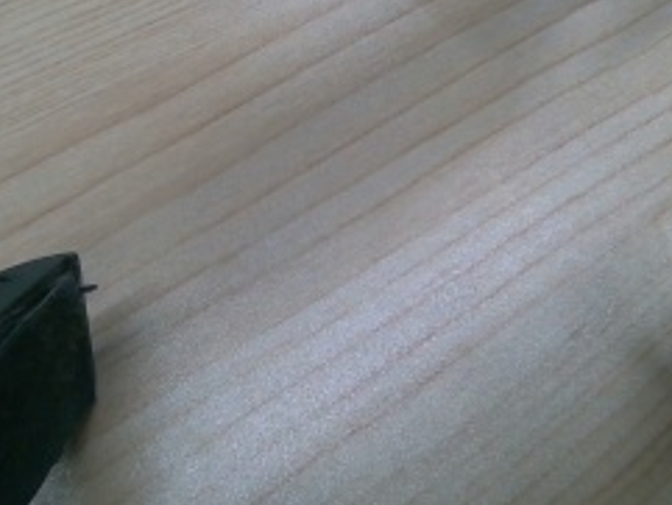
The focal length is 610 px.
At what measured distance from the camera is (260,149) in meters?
0.115

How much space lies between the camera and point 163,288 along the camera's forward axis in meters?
0.103

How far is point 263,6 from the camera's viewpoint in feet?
0.431

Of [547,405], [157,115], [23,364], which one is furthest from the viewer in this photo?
[157,115]

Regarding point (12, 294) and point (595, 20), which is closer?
point (12, 294)

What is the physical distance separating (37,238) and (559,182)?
0.313ft

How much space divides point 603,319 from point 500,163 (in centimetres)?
3.4

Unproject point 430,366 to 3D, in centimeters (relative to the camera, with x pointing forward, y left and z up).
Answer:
(9.8, -1.5, -1.8)

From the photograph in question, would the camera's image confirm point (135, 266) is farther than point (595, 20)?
No

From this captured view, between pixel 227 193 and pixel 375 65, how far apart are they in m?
0.042

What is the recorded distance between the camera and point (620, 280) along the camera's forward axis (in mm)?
105

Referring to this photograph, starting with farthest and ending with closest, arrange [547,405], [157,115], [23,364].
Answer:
[157,115] > [547,405] > [23,364]

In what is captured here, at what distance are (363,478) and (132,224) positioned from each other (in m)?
0.059

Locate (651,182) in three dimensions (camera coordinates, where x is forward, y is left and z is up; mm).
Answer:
(113, -58, 13)

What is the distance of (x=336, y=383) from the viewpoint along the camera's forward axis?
0.316 ft

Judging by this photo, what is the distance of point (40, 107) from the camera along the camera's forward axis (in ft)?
0.391

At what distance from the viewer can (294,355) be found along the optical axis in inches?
3.87

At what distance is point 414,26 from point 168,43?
53 mm

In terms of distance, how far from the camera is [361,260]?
106mm

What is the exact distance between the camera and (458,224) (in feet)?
0.357

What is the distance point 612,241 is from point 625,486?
0.041 m

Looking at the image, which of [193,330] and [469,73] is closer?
[193,330]

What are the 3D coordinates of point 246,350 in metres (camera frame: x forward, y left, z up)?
(0.099, 0.015, -0.016)
